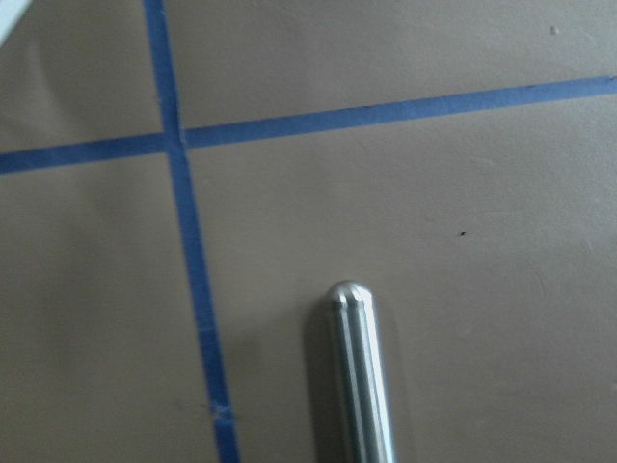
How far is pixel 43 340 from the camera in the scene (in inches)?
8.27

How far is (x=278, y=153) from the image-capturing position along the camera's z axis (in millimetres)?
223

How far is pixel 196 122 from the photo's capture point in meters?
0.220

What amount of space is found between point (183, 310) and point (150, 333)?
0.019 meters

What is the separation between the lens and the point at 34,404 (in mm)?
209

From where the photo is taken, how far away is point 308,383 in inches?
8.67

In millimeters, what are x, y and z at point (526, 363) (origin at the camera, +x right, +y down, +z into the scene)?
(112, 67, 231)

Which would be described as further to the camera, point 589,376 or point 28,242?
point 589,376

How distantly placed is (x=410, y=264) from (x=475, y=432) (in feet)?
0.300

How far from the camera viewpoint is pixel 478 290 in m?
0.230

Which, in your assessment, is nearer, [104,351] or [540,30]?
[104,351]

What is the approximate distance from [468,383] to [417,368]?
27 mm

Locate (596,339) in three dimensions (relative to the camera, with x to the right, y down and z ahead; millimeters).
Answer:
(151, 55, 234)

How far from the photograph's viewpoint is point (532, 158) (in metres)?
0.235

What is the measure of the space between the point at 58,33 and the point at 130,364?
163mm

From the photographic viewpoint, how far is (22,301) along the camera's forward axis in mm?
210

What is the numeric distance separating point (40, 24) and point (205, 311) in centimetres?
16.0

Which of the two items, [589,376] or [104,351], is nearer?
[104,351]

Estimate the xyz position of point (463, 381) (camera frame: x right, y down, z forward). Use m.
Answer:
(0.078, 0.075, 0.227)

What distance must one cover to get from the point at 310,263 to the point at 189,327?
0.217 feet

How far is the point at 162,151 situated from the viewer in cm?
21.8
